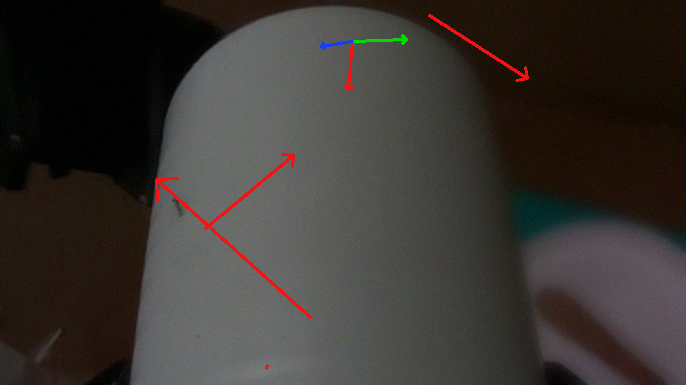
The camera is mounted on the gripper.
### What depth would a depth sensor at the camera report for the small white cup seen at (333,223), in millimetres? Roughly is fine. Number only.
76

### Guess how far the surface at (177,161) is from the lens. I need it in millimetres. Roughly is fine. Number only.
94

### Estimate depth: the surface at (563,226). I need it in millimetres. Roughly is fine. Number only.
532

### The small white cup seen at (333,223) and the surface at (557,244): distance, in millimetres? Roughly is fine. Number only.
501

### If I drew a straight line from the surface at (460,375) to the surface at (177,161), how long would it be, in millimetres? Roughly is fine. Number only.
55

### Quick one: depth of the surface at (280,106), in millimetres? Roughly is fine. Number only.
87

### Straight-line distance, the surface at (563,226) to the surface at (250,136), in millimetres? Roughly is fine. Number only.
498

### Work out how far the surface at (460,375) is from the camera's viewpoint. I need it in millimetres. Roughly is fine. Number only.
70

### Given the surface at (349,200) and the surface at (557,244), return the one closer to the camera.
surface at (349,200)

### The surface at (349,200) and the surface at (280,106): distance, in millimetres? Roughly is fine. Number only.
20

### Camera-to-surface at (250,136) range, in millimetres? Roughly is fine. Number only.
86

